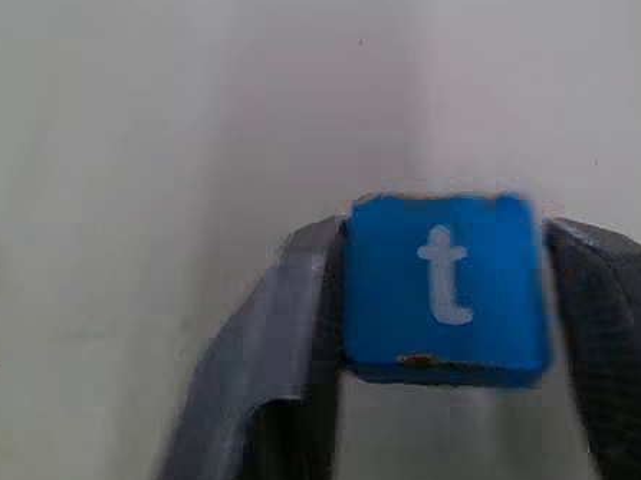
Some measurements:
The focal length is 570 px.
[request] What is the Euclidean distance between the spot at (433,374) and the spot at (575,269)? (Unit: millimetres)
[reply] about 28 mm
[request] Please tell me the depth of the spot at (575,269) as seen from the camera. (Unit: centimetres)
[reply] about 8.7 cm
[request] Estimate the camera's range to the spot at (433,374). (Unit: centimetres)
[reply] about 9.3 cm
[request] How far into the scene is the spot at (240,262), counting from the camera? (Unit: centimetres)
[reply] about 11.8 cm
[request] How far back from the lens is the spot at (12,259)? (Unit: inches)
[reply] about 4.9 in
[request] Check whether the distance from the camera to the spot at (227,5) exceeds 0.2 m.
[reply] no
